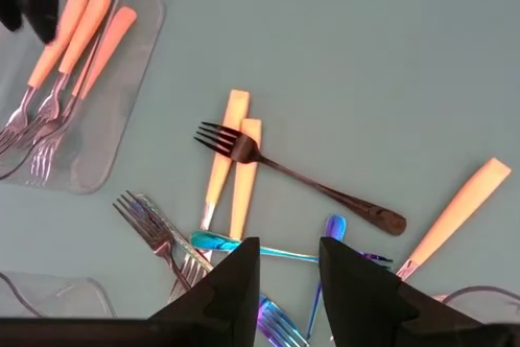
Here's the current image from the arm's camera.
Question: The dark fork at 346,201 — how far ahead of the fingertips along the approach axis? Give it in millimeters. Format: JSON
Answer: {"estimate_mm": 175}

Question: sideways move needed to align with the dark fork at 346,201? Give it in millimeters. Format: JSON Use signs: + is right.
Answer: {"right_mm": 66}

